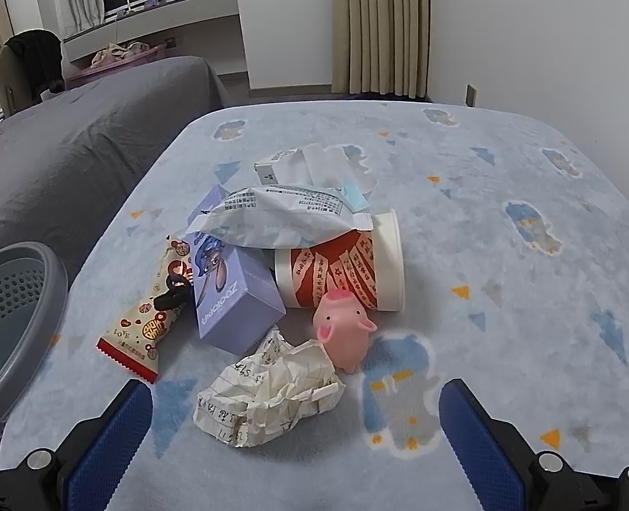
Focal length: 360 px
Range to the spot at column 67, row 350 in cm? Format: JSON
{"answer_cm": 23.3}
How far is the spot at column 67, row 350 from the spot at column 357, row 341 in cm? Format: JSON
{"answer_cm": 23.0}
How far are the spot at column 414, row 216 and the spot at column 439, row 216 from each other in cm? Format: JSON
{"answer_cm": 2.6}
